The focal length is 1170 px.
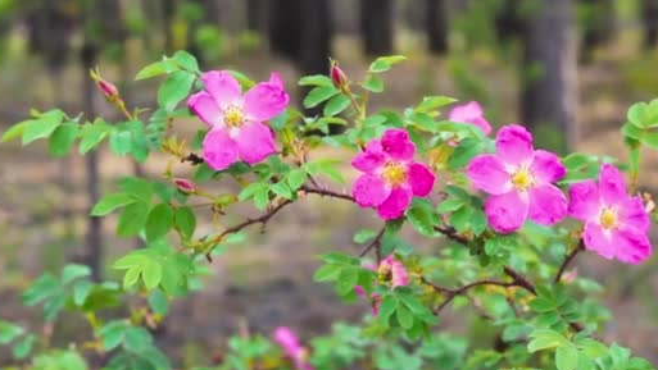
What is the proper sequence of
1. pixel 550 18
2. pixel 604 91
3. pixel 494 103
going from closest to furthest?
pixel 494 103
pixel 550 18
pixel 604 91

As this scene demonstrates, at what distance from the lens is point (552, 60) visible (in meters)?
6.33

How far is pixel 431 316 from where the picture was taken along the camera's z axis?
6.56 feet

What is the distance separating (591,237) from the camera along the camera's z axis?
1.90 m

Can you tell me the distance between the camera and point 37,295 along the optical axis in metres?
2.52

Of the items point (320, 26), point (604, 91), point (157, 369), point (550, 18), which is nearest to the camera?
point (157, 369)

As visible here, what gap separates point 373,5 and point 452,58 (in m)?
14.6

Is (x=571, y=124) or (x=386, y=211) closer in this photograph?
(x=386, y=211)

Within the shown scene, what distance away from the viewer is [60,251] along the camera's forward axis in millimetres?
6148

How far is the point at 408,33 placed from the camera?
114 ft

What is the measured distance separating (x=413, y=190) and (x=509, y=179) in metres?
0.15

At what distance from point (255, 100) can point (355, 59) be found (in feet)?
61.6

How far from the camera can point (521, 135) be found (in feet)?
6.13

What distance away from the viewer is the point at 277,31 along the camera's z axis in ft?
49.3

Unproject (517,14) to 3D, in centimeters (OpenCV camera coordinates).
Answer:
(91, -82, 562)

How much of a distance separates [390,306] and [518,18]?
4.23 m

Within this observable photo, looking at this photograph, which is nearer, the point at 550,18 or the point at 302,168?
the point at 302,168

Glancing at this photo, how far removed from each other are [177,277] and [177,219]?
0.12 metres

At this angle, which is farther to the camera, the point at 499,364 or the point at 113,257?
the point at 113,257

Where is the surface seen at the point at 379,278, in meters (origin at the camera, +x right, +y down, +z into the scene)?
(0.09, 0.16, 2.01)

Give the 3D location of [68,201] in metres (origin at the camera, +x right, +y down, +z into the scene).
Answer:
(-1.48, 0.09, 6.67)

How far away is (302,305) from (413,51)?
643 inches

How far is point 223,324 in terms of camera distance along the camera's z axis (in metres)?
5.32
